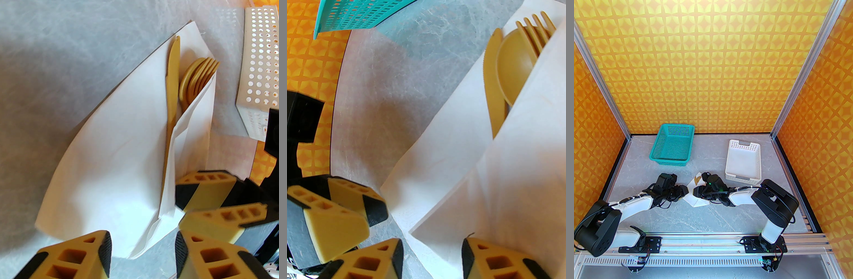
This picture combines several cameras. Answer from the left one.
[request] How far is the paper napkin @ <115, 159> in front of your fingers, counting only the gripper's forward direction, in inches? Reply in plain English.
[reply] Depth-wise, along the approach, the paper napkin @ <115, 159> lies in front of the fingers by 1.5 inches.
